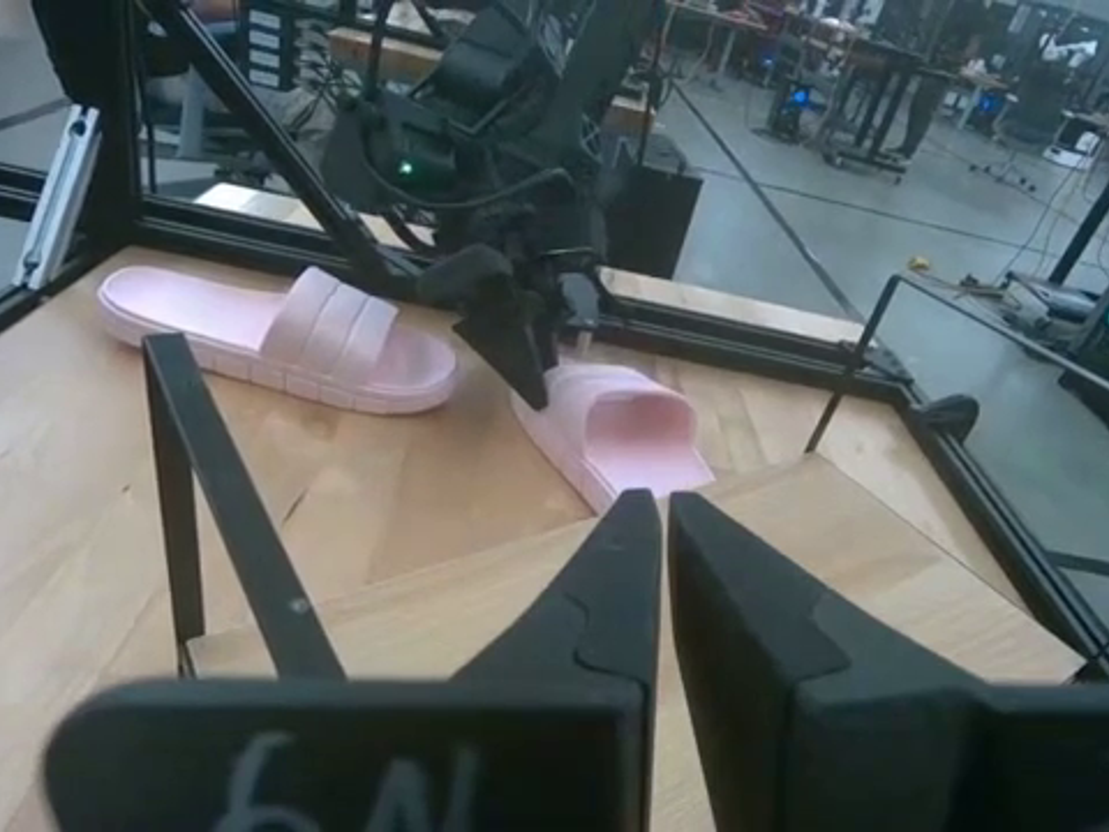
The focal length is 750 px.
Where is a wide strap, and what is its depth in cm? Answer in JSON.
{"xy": [329, 331], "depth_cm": 48.7}
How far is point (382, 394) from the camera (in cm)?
49.7
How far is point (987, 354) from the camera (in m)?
3.325
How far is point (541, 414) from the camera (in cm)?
51.1
